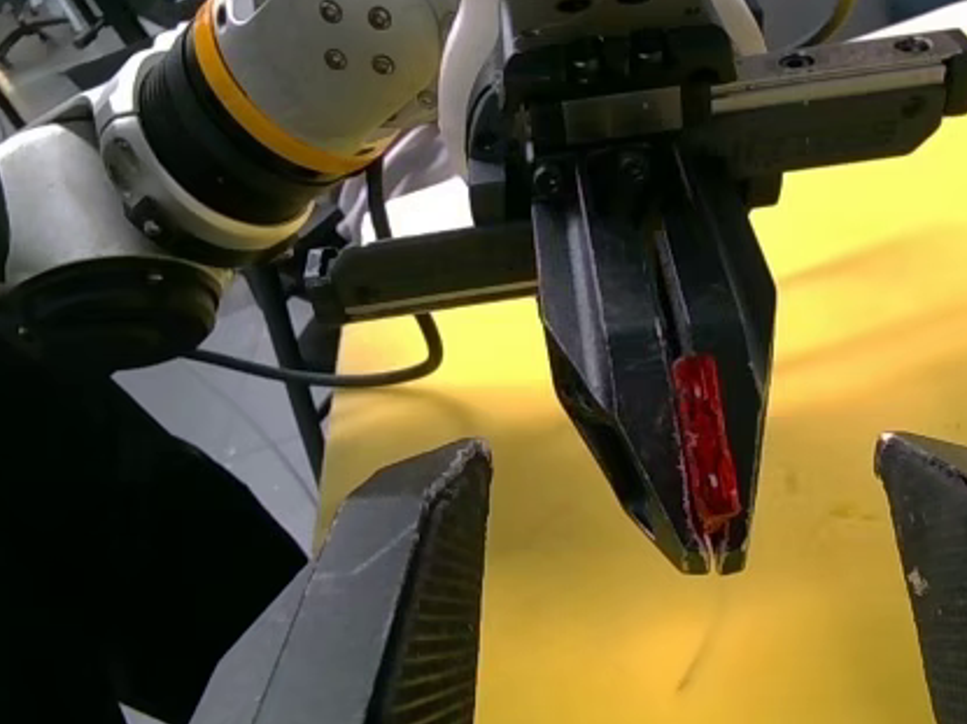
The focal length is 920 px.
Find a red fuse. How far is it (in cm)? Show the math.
Position in the image: (700, 443)
Edges: (693, 354), (719, 533)
Size in pixels = sqrt((719 - 693)**2 + (533 - 354)**2) = 181 px
Physical size ~ 2.3 cm
Distance from the camera = focal length * physical size / size in pixels = 920 * 2.3 / 181 = 11.7 cm
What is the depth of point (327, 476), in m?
0.331
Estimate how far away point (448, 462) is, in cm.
8.7
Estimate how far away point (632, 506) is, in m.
0.116
